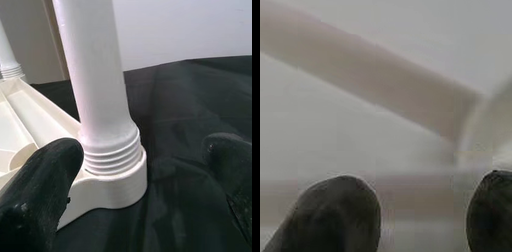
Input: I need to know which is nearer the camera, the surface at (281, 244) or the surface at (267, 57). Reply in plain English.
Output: That would be the surface at (281, 244).
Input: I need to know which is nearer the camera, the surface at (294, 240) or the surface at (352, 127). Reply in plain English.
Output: That would be the surface at (294, 240).
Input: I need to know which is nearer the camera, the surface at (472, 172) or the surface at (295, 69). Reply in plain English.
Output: That would be the surface at (472, 172).
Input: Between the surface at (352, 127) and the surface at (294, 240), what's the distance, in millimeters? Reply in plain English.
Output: It comes to 65 millimeters.
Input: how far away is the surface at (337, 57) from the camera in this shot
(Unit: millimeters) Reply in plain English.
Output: 134 millimeters.
